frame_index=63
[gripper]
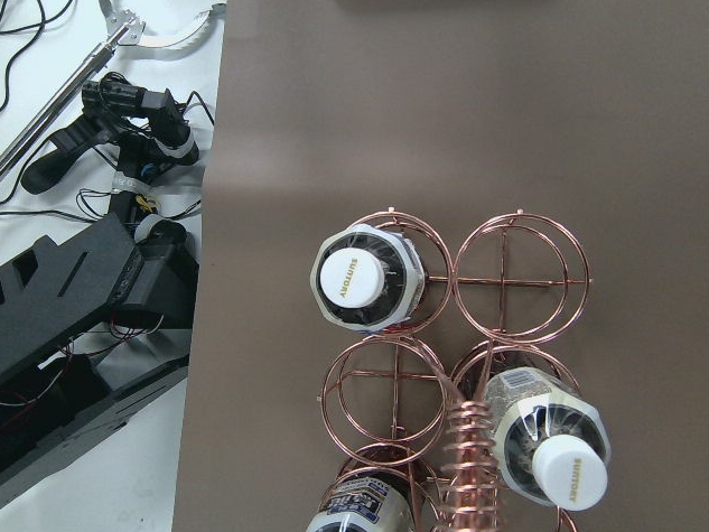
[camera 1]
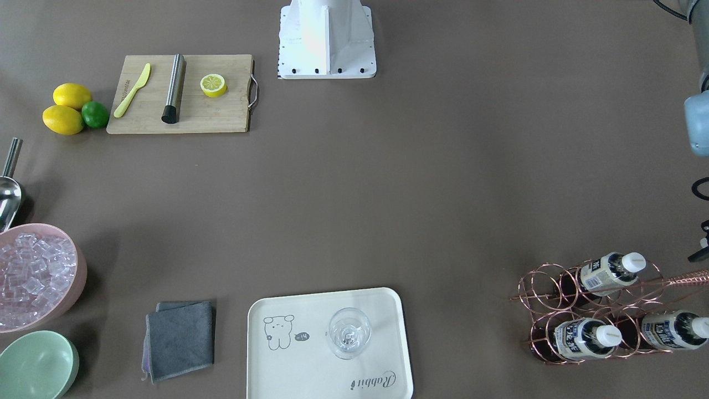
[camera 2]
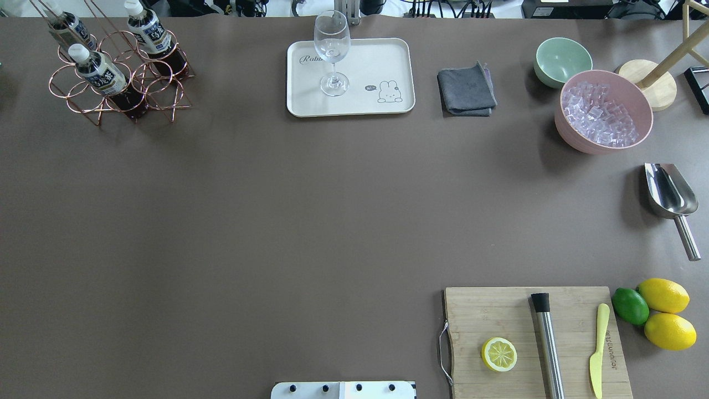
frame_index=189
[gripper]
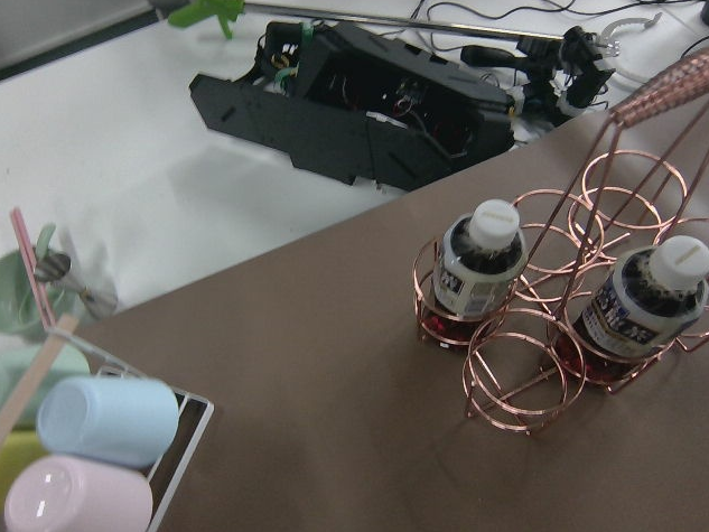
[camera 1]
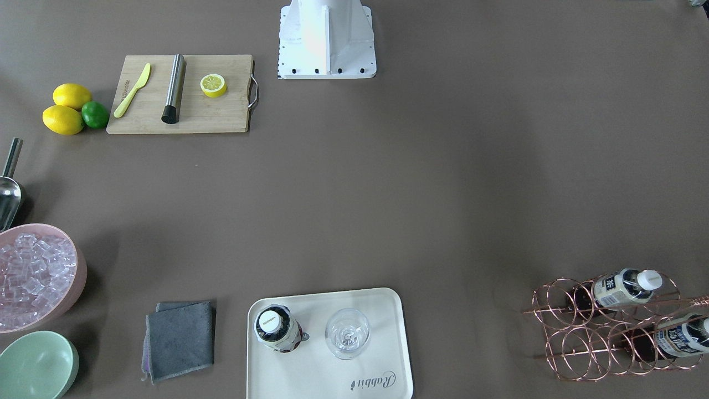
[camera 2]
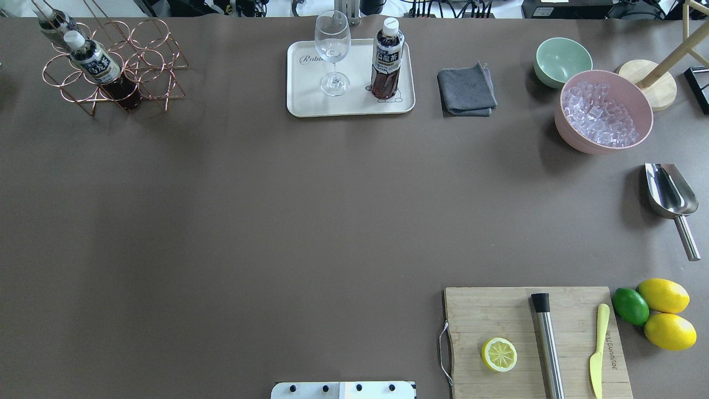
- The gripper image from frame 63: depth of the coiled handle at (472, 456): 24.8 centimetres
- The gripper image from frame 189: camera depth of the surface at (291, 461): 50.7 centimetres
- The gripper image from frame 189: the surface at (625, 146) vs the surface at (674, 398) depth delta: 19.4 centimetres
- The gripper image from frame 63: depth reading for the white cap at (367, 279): 25.6 centimetres
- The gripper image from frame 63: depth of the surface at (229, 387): 48.7 centimetres
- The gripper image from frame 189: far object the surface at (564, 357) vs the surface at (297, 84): the surface at (297, 84)
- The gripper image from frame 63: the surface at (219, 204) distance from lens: 49.8 centimetres
